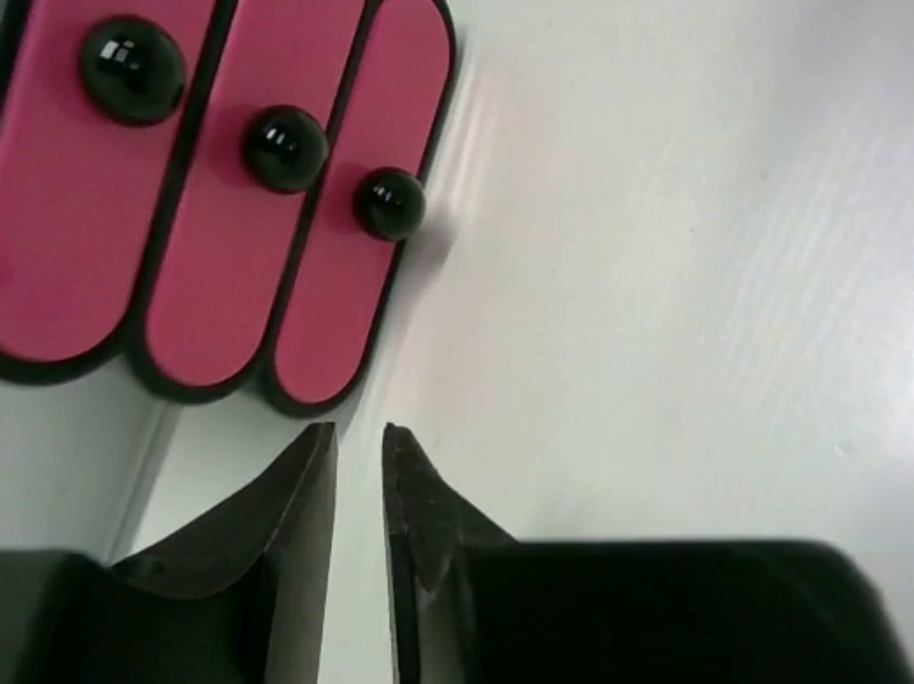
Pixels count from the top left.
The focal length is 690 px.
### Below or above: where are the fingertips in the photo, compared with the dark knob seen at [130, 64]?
below

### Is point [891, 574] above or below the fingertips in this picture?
below

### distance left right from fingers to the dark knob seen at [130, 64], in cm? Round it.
6cm to the left

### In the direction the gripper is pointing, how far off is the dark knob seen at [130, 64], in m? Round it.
0.10m

